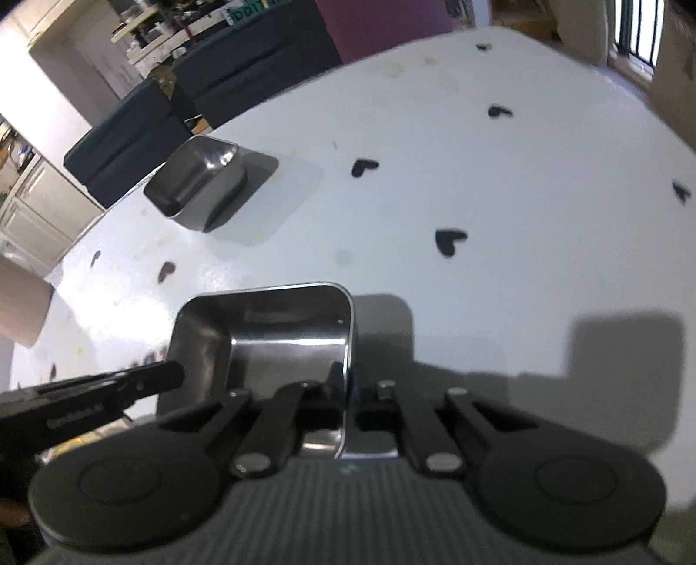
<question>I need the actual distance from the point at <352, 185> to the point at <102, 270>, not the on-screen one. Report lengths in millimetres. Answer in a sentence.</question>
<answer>As the crow flies, the point at <352, 185> to the point at <102, 270> is 387 millimetres.</answer>
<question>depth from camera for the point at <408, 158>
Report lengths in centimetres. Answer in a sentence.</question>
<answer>From the lens, the point at <408, 158> is about 27.6 centimetres away.</answer>
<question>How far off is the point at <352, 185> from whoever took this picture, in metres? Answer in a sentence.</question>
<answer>The estimated depth of the point at <352, 185> from the camera is 0.281 metres.</answer>
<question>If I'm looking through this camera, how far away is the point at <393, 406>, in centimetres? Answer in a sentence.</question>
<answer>Relative to the camera, the point at <393, 406> sits at a depth of 9.4 centimetres.</answer>
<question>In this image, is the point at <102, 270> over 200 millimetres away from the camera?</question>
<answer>Yes.</answer>
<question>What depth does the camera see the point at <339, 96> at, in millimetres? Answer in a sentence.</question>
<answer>The range from the camera to the point at <339, 96> is 364 millimetres.</answer>
